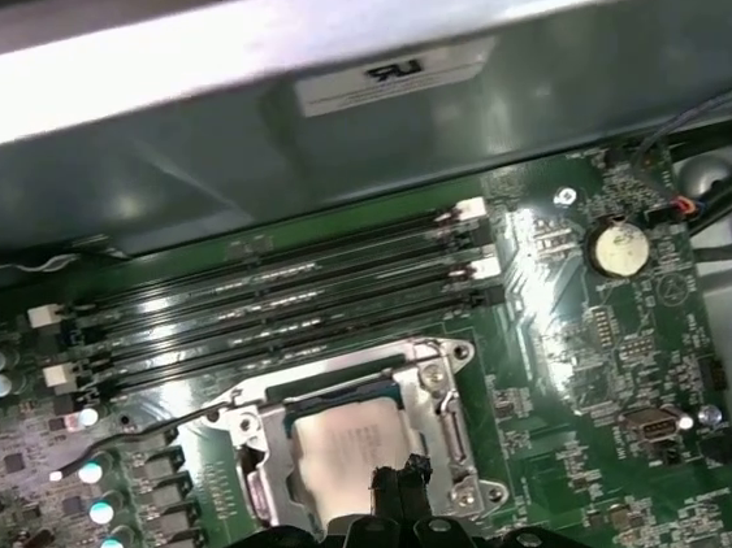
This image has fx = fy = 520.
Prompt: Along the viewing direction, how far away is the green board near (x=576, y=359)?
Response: 0.194 metres

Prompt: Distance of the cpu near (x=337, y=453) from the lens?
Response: 0.182 metres

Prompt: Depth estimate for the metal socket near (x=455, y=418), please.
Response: 0.186 metres

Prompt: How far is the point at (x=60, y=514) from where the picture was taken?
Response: 0.187 metres

